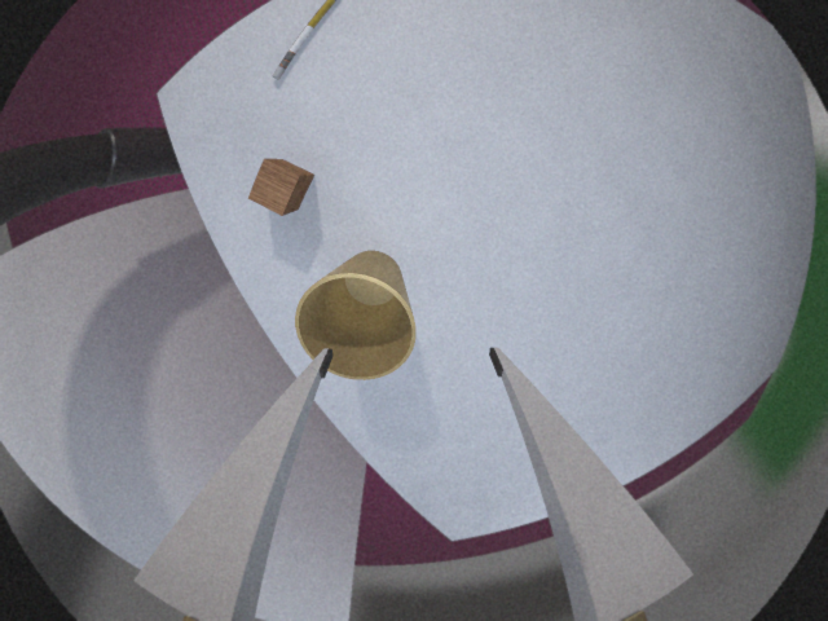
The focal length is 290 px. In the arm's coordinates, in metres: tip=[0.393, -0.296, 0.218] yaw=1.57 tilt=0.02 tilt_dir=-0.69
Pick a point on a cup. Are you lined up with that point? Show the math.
Cup: pixel (359, 317)
Spot straight below the gripper: (412, 251)
Offset right in the picture ~ -0.054 m
Offset up in the picture ~ -0.059 m
Picture right, in the arm's axes = (cos(yaw), sin(yaw)) = (cos(1.57), sin(1.57)) = (0.001, 1.000)
Picture up, in the arm's axes = (-sin(yaw), cos(yaw)) = (-1.000, 0.001)
Move = offset right * picture right + offset up * picture up = -0.054 * (0.001, 1.000) + (-0.059) * (-1.000, 0.001) = (0.059, -0.054) m
Goal = tip + move = (0.393, -0.296) + (0.059, -0.054) = (0.452, -0.350) m
Distance to move = sqrt(0.059**2 + (-0.054)**2) = 0.080 m
Lined up (within 0.02 m)? 0.080 >= 0.02, so no
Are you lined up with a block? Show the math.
Block: pixel (280, 185)
Spot straight below the gripper: (412, 251)
Offset right in the picture ~ -0.114 m
Offset up in the picture ~ 0.076 m
Picture right, in the arm's axes = (cos(yaw), sin(yaw)) = (cos(1.57), sin(1.57)) = (0.001, 1.000)
Picture up, in the arm's axes = (-sin(yaw), cos(yaw)) = (-1.000, 0.001)
Move = offset right * picture right + offset up * picture up = -0.114 * (0.001, 1.000) + 0.076 * (-1.000, 0.001) = (-0.076, -0.114) m
Goal = tip + move = (0.393, -0.296) + (-0.076, -0.114) = (0.317, -0.410) m
Distance to move = sqrt((-0.076)**2 + (-0.114)**2) = 0.137 m
Lined up (within 0.02 m)? 0.137 >= 0.02, so no
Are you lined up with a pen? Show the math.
Pen: pixel (302, 38)
Spot straight below the gripper: (412, 251)
Offset right in the picture ~ -0.105 m
Offset up in the picture ~ 0.232 m
Picture right, in the arm's axes = (cos(yaw), sin(yaw)) = (cos(1.57), sin(1.57)) = (0.001, 1.000)
Picture up, in the arm's axes = (-sin(yaw), cos(yaw)) = (-1.000, 0.001)
Move = offset right * picture right + offset up * picture up = -0.105 * (0.001, 1.000) + 0.232 * (-1.000, 0.001) = (-0.232, -0.105) m
Goal = tip + move = (0.393, -0.296) + (-0.232, -0.105) = (0.161, -0.401) m
Distance to move = sqrt((-0.232)**2 + (-0.105)**2) = 0.255 m
Lined up (within 0.02 m)? 0.255 >= 0.02, so no
